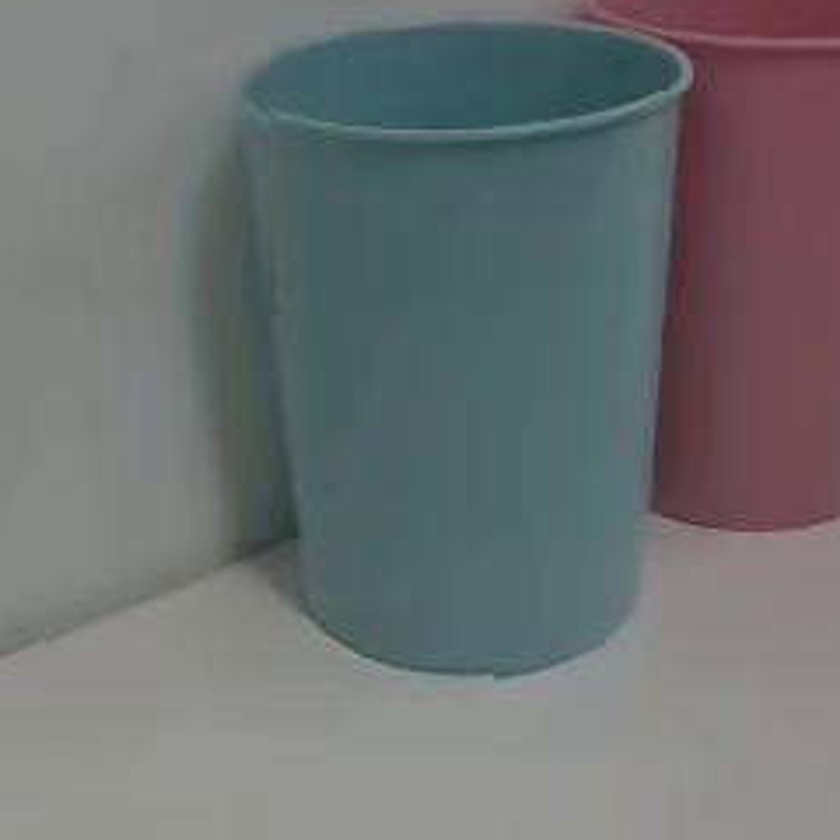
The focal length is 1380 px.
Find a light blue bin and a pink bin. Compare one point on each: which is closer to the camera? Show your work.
Light blue bin: at (467, 341), depth ≈ 48.3 cm
Pink bin: at (782, 243), depth ≈ 56.8 cm
Depths: 48.3 < 56.8
Answer: light blue bin
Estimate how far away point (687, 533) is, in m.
0.646
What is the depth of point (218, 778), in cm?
51.9
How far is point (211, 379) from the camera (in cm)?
59.7
